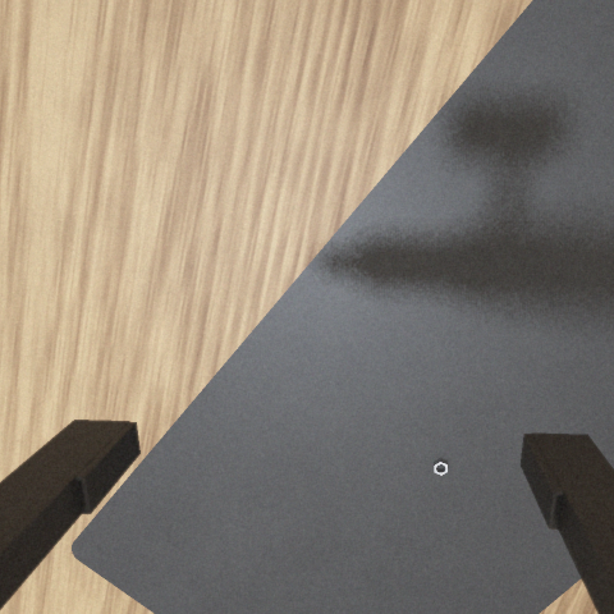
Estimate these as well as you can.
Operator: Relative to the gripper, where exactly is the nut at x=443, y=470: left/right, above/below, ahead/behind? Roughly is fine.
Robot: 6 cm right, 15 cm down, 20 cm forward.
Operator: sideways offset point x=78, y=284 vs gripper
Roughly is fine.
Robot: 19 cm left.
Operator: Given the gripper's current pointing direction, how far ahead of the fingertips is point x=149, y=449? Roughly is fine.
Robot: 21 cm.
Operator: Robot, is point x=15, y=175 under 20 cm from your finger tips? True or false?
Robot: False.
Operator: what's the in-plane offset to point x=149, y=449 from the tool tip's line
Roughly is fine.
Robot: 16 cm left, 14 cm down.
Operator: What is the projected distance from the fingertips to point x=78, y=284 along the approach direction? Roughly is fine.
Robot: 22 cm.
